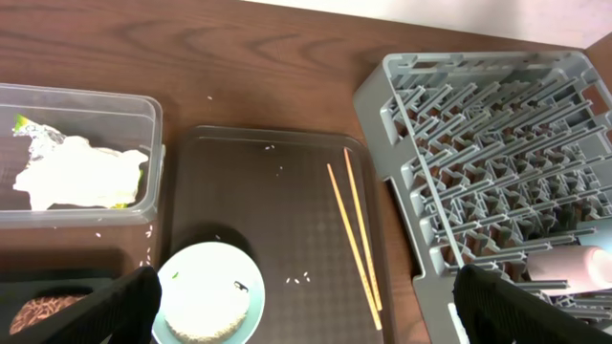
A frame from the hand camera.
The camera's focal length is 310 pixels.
**Which side, left or right, should the arm veer to deliberately nudge the wrappers located at (77, 172)?
(A) left
(B) right**
A

**If an object sitting exactly at the photo's centre swapped places with the wrappers located at (77, 172), which way would that object move, left or right?
(A) right
(B) left**
B

